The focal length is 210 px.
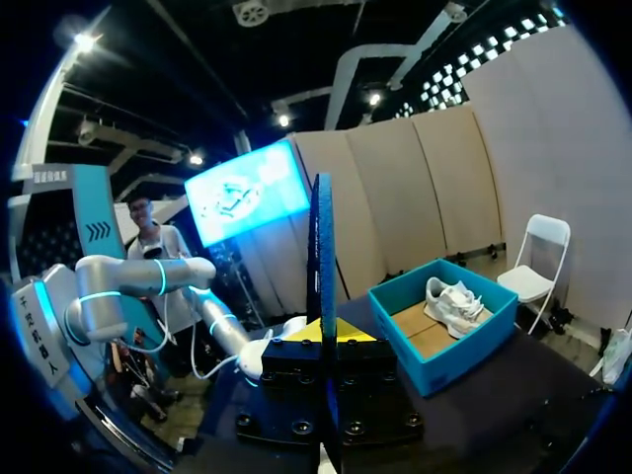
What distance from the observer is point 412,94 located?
3.887 m

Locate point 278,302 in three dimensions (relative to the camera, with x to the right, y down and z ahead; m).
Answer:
(-0.580, 0.679, 2.242)

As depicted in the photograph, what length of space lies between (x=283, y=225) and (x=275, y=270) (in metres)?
0.515

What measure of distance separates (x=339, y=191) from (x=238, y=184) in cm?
94.9

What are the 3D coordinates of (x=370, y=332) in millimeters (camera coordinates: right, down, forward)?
(139, 306, 656)

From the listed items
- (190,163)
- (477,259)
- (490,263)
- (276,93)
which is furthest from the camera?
(190,163)

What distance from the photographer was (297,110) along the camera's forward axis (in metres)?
4.410

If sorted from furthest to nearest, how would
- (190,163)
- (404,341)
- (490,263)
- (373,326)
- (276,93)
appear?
(190,163) > (276,93) > (490,263) > (373,326) > (404,341)

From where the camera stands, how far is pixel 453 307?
0.481 metres

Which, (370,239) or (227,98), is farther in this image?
(227,98)

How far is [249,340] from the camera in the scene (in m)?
0.510

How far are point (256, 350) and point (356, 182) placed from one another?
1.998 m

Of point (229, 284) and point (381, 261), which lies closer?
point (229, 284)

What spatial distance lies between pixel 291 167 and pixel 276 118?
151.51 inches

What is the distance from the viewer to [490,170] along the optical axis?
181.4 centimetres

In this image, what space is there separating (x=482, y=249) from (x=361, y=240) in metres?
1.619

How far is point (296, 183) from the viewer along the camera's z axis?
5.687 feet

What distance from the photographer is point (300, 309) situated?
218.3 cm

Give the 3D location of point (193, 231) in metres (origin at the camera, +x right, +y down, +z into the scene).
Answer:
(-1.571, -0.128, 2.013)

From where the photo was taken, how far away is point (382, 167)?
214.2 cm

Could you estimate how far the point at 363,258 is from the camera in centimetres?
217.8

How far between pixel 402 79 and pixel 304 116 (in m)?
2.683

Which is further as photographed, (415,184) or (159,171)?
(159,171)
